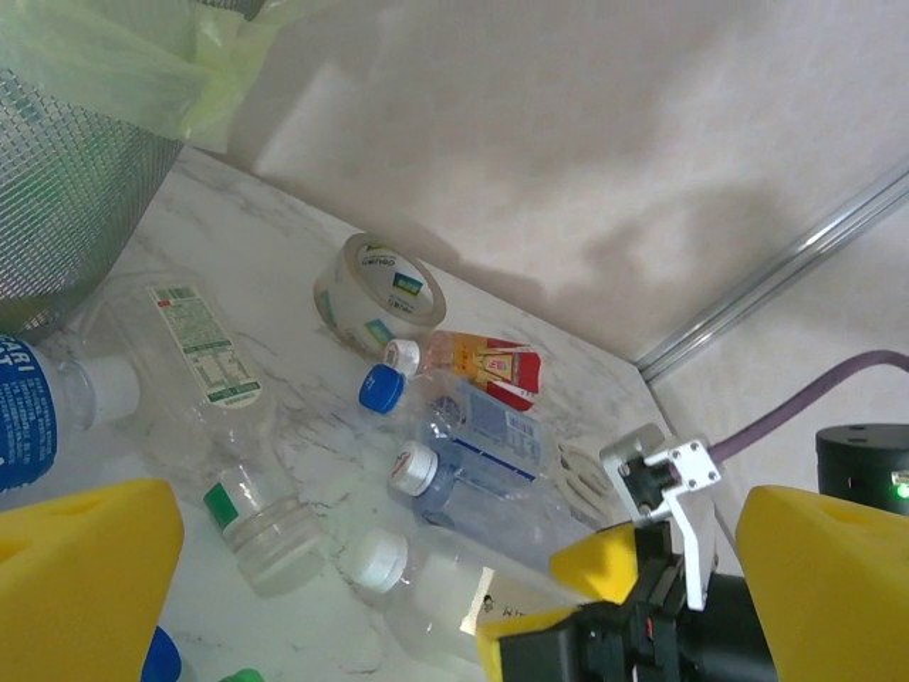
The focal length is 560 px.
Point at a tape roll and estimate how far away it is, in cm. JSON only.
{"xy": [374, 309], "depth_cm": 42.1}
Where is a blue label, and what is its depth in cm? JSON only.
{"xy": [26, 405], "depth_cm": 20.4}
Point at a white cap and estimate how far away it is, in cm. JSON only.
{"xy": [415, 468], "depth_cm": 34.7}
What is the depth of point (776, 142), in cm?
60.7
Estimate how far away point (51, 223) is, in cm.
21.7
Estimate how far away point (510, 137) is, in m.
0.539
